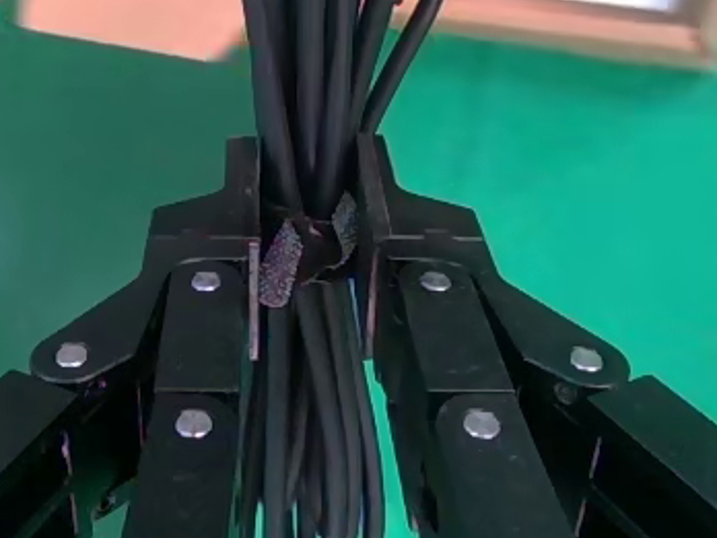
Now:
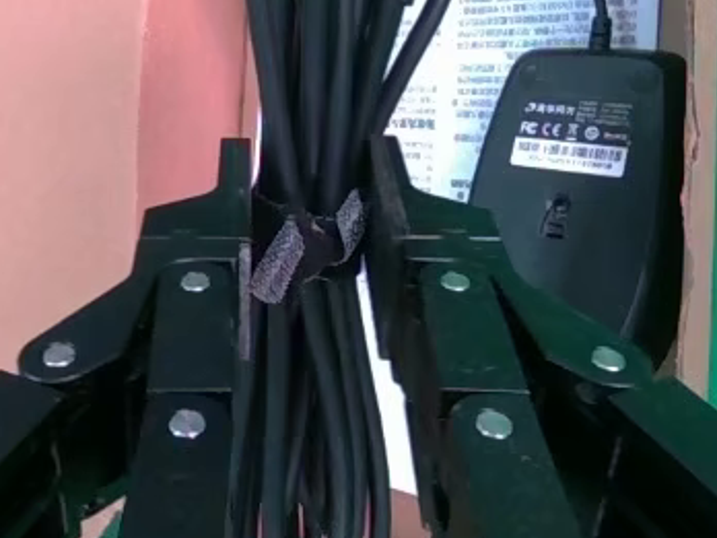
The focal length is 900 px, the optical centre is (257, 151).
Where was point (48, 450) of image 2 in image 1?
on the gripper
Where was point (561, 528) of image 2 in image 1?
on the gripper
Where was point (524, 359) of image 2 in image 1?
on the gripper
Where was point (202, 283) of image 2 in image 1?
on the gripper
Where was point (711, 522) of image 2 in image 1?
on the gripper
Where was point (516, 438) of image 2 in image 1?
on the gripper
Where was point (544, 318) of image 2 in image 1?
on the gripper
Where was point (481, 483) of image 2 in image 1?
on the gripper
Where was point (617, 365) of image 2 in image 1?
on the gripper
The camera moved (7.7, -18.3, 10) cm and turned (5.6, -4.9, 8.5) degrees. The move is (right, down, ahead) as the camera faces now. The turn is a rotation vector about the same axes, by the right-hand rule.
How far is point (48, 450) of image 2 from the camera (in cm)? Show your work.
Same point in image 1: it moves with the camera, so can't triangulate
Depth by eye ≈ 9.8 cm
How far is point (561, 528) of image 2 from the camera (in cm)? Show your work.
Same point in image 1: it moves with the camera, so can't triangulate
Depth by eye ≈ 8.1 cm
